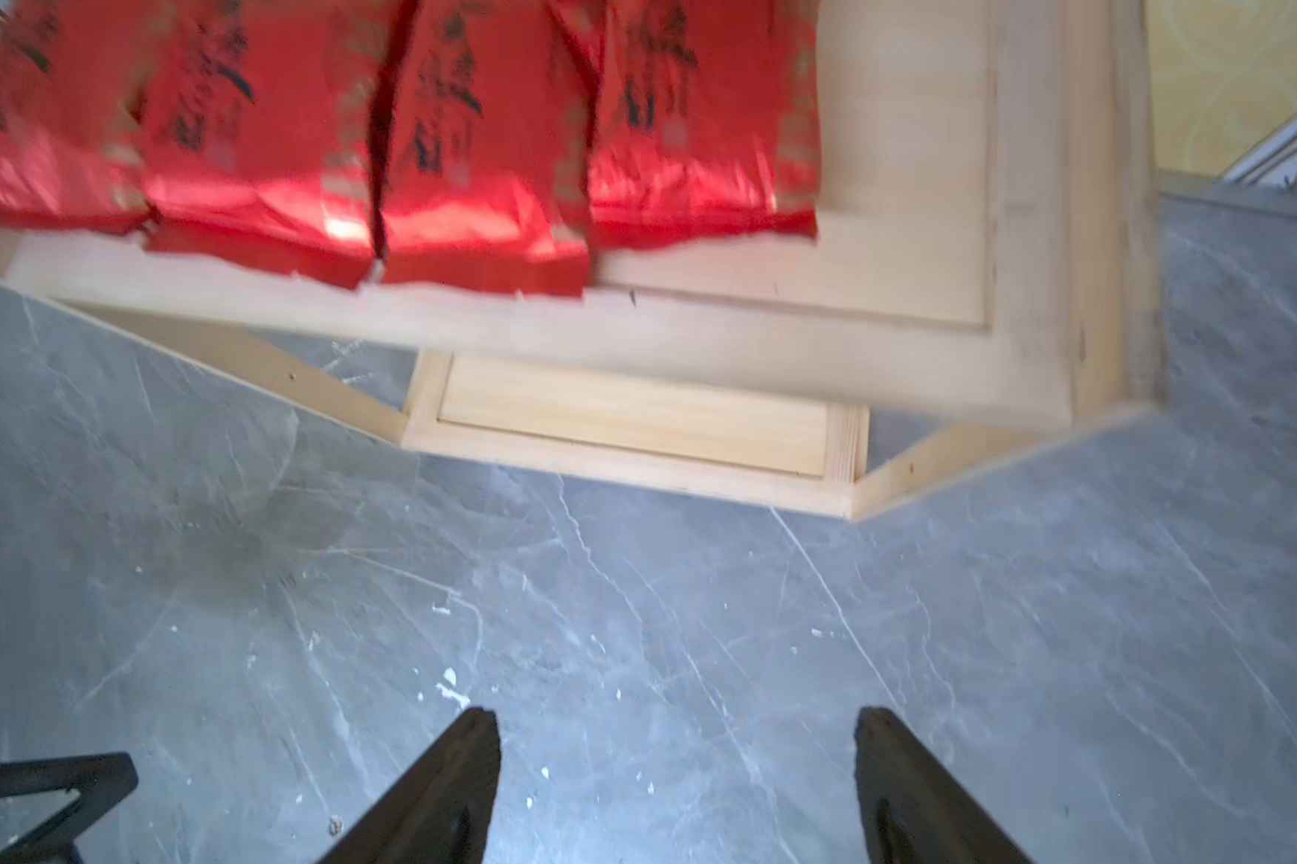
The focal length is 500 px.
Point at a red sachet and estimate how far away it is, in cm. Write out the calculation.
Location: (705, 162)
Endpoints: (596, 123), (819, 123)
Size in the image = 819 - 596 = 223 px
Real size ~ 5.4 cm
Depth = focal length * real size / size in the image = 500 * 5.4 / 223 = 12.1 cm
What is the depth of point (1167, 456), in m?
0.336
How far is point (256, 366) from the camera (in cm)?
22.4
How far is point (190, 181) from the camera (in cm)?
13.3
